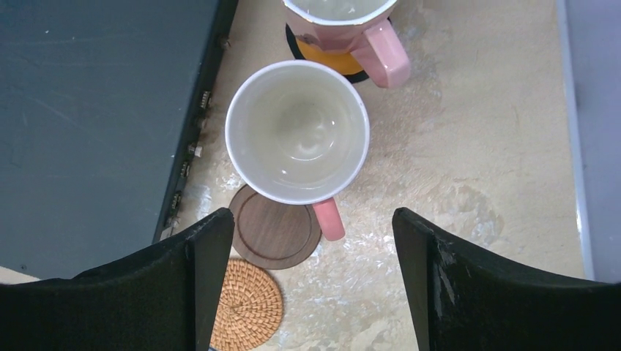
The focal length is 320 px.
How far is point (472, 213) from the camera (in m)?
0.30
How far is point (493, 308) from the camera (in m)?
0.07
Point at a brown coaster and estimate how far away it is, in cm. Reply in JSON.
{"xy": [277, 237], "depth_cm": 29.9}
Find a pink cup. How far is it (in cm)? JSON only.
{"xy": [296, 126], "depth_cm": 27.9}
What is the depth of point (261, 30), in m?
0.28
